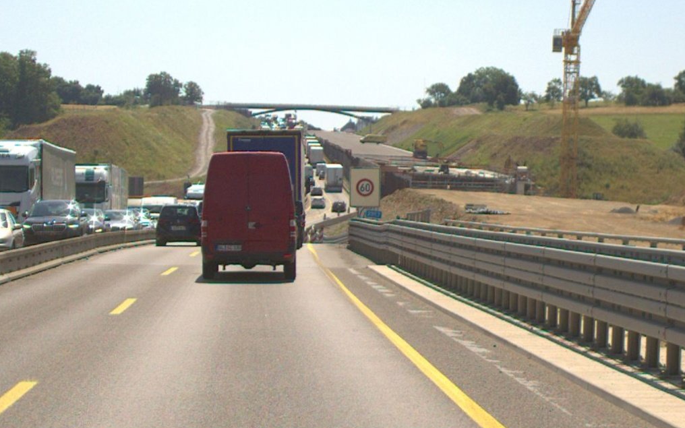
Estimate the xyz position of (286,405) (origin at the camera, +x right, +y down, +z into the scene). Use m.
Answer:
(-0.44, 1.49, 18.15)

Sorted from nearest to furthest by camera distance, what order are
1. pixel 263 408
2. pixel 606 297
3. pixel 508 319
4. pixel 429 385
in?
pixel 263 408
pixel 429 385
pixel 606 297
pixel 508 319

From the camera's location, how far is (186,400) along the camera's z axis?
722 inches

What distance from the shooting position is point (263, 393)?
19134 mm

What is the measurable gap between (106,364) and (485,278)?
694 inches

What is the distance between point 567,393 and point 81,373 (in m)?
4.56

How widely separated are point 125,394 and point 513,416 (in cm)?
347

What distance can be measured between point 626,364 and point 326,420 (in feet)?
19.2

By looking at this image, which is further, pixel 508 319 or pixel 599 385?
pixel 508 319

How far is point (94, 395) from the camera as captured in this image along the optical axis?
18773 millimetres

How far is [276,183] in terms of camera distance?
153 feet

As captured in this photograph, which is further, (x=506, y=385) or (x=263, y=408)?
(x=506, y=385)

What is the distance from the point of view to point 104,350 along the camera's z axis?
2442cm

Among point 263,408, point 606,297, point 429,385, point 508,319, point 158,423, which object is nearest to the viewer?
point 158,423

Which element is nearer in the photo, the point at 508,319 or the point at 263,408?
the point at 263,408

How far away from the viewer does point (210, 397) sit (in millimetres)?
18878

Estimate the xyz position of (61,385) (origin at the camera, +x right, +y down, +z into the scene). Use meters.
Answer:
(-2.38, 1.45, 19.50)

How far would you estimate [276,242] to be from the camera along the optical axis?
46342 mm

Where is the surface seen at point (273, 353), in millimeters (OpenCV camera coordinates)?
(-730, 1463, 24336)

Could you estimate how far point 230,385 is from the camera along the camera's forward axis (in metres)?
19.9

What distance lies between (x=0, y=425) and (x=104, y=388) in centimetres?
348

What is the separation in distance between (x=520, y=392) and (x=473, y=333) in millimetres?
8807

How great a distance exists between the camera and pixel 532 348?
2541 centimetres
